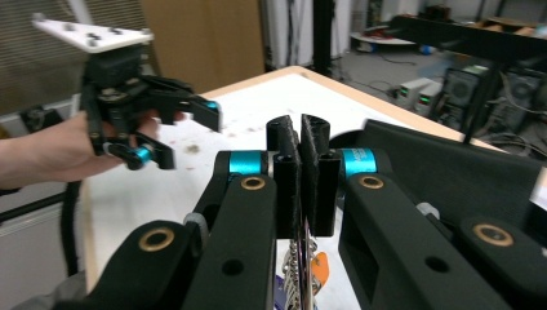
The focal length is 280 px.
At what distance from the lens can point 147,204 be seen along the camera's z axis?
38.8 cm

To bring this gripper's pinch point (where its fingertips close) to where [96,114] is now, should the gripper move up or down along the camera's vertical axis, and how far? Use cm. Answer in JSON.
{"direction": "up", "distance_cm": 4.5}

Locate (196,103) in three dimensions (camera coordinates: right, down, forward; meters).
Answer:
(-0.080, -0.053, 0.292)

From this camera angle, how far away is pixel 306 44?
1757 mm

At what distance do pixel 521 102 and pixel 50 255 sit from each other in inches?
89.10

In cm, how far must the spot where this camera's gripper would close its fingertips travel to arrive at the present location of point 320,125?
2.1

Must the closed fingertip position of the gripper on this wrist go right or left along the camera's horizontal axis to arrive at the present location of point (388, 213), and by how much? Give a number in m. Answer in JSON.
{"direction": "right", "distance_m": 0.017}

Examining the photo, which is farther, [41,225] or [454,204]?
[41,225]

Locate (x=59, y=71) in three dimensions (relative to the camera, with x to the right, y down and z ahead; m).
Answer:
(-1.569, -0.610, 2.046)

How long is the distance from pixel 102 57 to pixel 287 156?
236 millimetres

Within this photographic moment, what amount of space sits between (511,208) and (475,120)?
96mm

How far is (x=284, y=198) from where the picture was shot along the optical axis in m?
0.09

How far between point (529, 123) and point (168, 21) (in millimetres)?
2068

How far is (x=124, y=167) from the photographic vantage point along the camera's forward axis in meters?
0.47

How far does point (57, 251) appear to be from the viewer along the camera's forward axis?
1164 mm

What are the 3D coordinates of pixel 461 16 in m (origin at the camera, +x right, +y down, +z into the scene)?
(1.962, -1.446, 2.905)

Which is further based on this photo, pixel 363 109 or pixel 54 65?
pixel 54 65

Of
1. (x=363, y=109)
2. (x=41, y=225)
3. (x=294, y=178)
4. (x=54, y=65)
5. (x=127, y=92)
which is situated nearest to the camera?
(x=294, y=178)

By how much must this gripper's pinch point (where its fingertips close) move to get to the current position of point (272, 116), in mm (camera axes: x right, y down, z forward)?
(-10, -82, 450)

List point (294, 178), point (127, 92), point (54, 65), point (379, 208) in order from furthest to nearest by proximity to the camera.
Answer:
point (54, 65), point (127, 92), point (294, 178), point (379, 208)

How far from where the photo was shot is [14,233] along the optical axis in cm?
125.5

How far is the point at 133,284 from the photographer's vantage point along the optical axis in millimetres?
47

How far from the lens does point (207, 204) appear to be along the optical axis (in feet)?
0.25

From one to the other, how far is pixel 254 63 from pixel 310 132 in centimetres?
209.1

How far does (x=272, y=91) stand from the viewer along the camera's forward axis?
0.67 m

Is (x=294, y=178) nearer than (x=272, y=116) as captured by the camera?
Yes

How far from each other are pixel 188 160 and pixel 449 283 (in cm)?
45.2
